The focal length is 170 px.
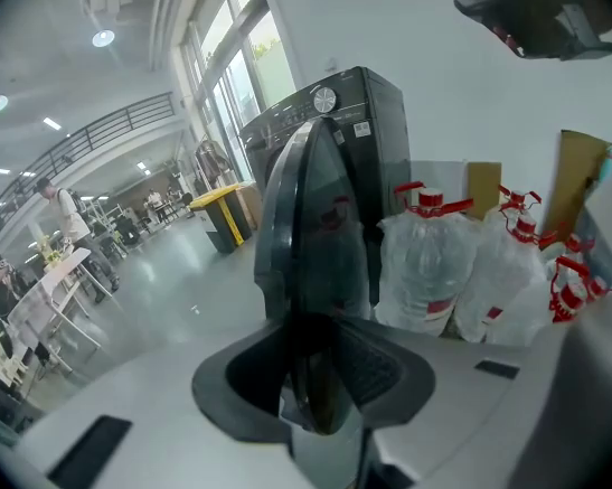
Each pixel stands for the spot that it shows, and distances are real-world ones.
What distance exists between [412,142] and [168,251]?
3.191 meters

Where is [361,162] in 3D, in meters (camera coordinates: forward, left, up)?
(0.405, -0.150, 0.217)

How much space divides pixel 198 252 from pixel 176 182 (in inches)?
166.19

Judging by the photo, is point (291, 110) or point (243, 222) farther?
point (243, 222)

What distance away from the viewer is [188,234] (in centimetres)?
256.3

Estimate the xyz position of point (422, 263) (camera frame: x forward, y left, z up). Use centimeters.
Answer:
(36.7, -28.7, -5.1)

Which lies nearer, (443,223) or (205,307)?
(443,223)

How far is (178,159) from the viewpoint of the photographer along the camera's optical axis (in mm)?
4129

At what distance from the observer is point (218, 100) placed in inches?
95.07

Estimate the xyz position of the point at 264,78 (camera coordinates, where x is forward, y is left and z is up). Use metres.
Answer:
(1.547, 0.541, 2.106)

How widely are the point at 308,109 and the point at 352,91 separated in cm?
13.8

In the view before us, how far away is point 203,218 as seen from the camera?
4.478 feet

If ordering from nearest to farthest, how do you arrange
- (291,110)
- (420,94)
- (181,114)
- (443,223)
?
(443,223), (291,110), (420,94), (181,114)

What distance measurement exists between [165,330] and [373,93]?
1.604m

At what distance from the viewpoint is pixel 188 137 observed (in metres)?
3.684

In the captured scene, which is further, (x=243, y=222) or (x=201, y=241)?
(x=201, y=241)

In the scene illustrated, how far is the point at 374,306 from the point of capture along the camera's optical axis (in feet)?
2.183

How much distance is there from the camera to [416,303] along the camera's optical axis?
1.387 feet

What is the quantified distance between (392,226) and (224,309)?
3.376 feet

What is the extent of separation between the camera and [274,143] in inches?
21.43

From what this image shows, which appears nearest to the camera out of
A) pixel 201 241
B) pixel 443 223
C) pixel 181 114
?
pixel 443 223

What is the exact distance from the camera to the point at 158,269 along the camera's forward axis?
175.8 centimetres

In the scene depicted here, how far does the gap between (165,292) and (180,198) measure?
4.615 meters
